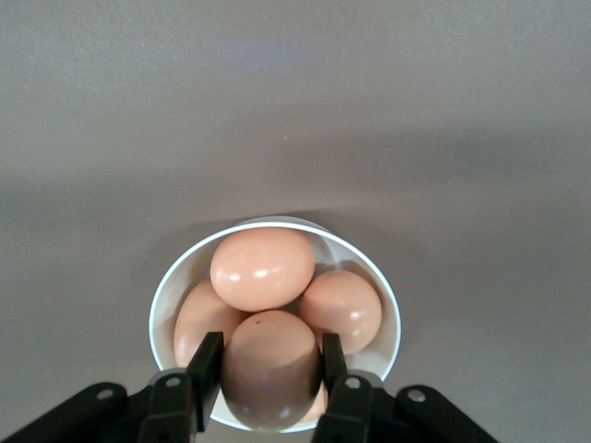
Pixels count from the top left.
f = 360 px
- Roughly how far is the spot at (143, 278) from the spot at (71, 371) in the actual scene (centimeters)?
- 9 centimetres
- Estimate the real-world distance between the spot at (311, 178) and the spot at (203, 317). Report lengths in centimeters.
- 9 centimetres
- What's the range from the camera to the spot at (71, 371) (centimeters)?
- 23 centimetres
- Quick one: depth of the spot at (311, 178) (centimeters)?
- 19 centimetres
